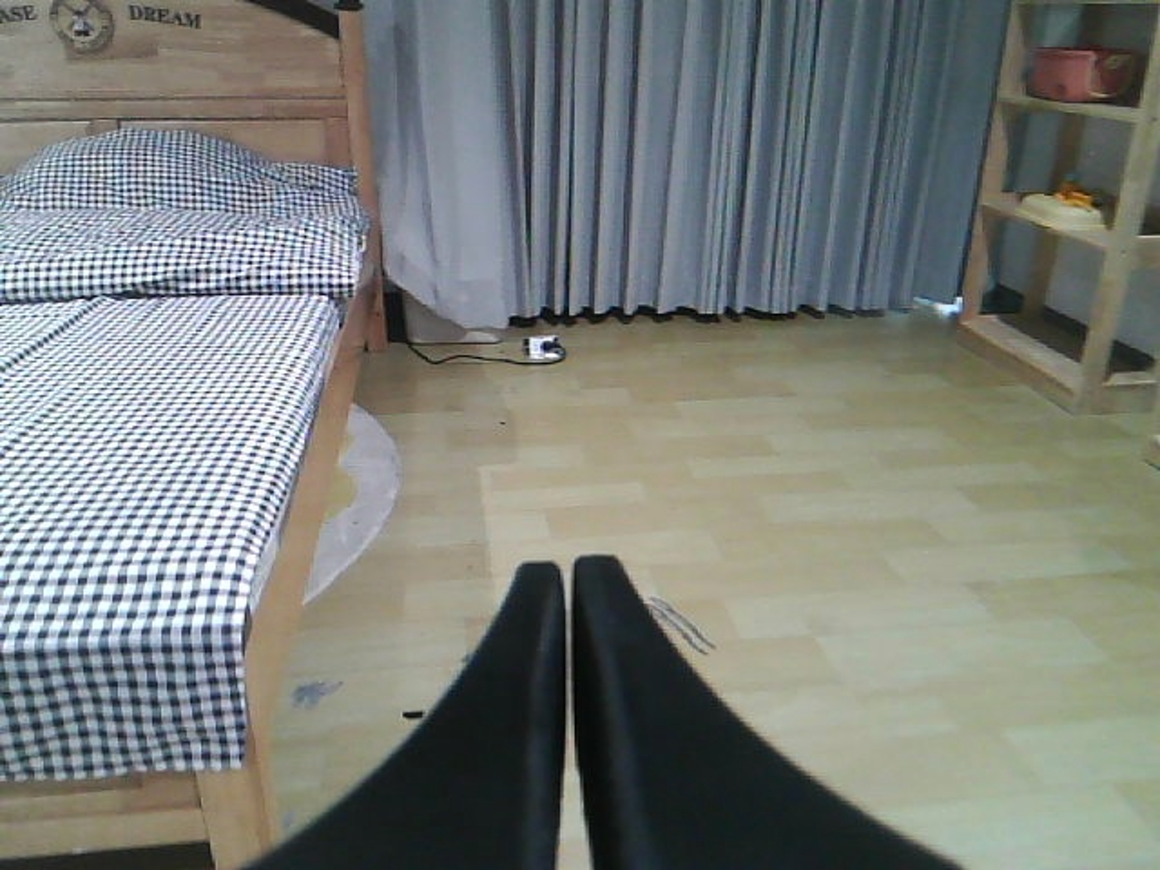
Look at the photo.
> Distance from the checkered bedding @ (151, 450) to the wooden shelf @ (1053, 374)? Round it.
2.47 meters
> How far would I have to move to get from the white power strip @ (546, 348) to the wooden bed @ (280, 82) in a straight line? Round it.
1.13 meters
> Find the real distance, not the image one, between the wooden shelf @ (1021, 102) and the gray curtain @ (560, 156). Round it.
1.43 meters
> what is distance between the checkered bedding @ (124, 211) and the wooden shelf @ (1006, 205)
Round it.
2.55 meters
